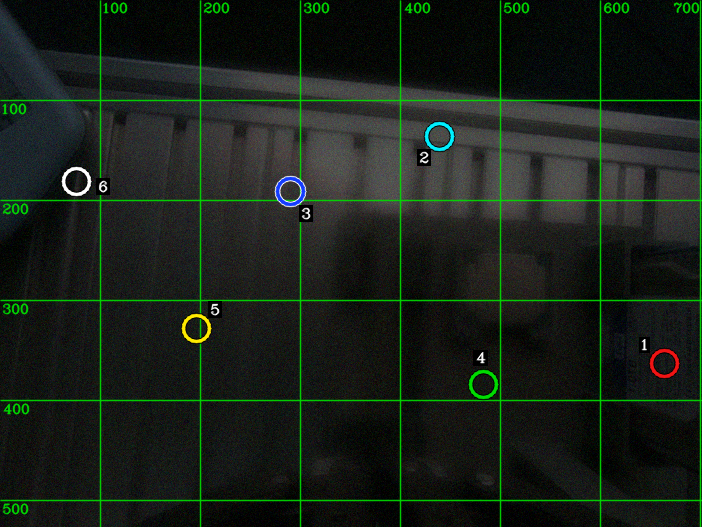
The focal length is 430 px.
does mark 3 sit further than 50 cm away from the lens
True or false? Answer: False
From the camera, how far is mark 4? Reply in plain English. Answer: From the viewpoint of this photo, mark 4 is 26.9 cm away.
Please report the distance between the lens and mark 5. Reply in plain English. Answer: The distance from the camera to mark 5 is 27.5 cm.
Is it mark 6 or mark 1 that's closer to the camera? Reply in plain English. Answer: Of mark 1 and mark 6, the one nearer the lens is mark 1.
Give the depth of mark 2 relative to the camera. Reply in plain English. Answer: From the lens, mark 2 is about 28.9 cm away.
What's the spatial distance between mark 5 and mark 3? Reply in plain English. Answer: The distance from mark 5 to mark 3 is 10.7 cm.
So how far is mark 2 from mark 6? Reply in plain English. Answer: A straight line from mark 2 to mark 6 would be 24.1 cm long.
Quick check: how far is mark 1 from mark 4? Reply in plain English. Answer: Mark 4 lies at a distance from mark 1 of about 9.6 cm.
